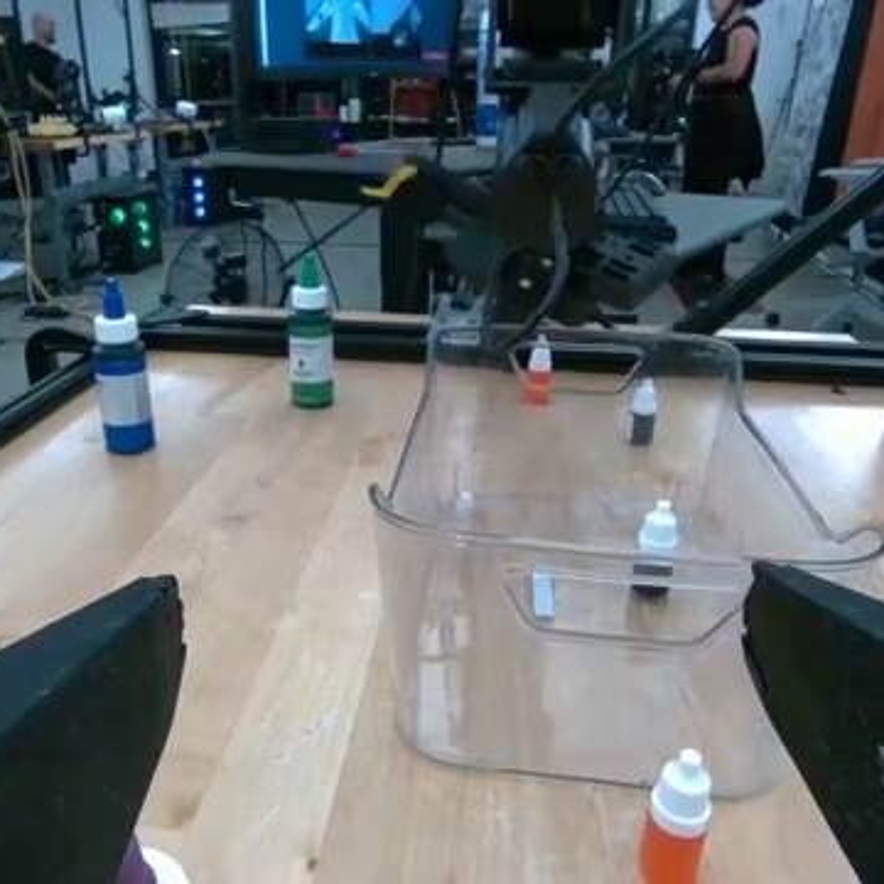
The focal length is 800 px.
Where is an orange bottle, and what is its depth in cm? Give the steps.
Pixel: (681, 796)
Opposite edges: (648, 812), (708, 823)
Apparent span = sqrt((708 - 648)^2 + (823 - 812)^2) = 61 px
Physical span ≈ 1.7 cm
Depth = focal length * physical span / apparent span = 800 * 1.7 / 61 = 22.3 cm
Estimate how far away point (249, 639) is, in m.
0.363
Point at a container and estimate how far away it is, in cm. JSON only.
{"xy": [566, 676], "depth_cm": 28.0}
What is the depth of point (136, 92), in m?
4.060
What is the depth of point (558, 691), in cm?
28.4
